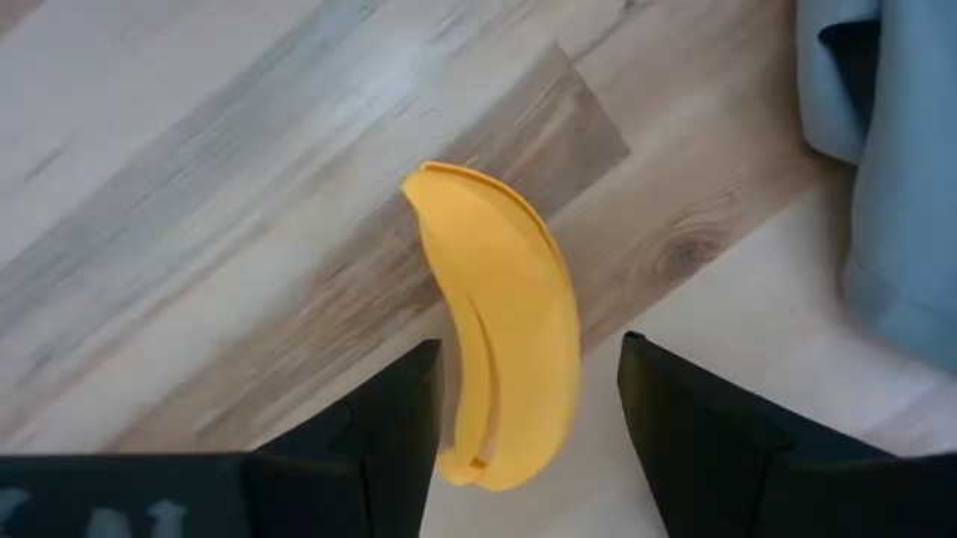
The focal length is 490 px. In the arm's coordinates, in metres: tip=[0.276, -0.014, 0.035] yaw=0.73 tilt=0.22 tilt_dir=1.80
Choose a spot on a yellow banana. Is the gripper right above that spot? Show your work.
Yellow banana: pixel (501, 344)
Spot straight below the gripper: (516, 339)
Offset right in the picture ≈ -0.003 m
Offset up in the picture ≈ -0.001 m
Picture right, in the arm's axes = (cos(yaw), sin(yaw)) = (cos(0.73), sin(0.73)) = (0.745, 0.667)
Picture up, in the arm's axes = (-sin(yaw), cos(yaw)) = (-0.667, 0.745)
Move = offset right × picture right + offset up × picture up = -0.003 × (0.745, 0.667) + (-0.001) × (-0.667, 0.745) = (-0.002, -0.003) m
Goal = tip + move = (0.276, -0.014) + (-0.002, -0.003) = (0.274, -0.017) m
Length of the move = √((-0.002)² + (-0.003)²) = 0.004 m
Lined up (within 0.02 m)? 0.004 < 0.02, so yes
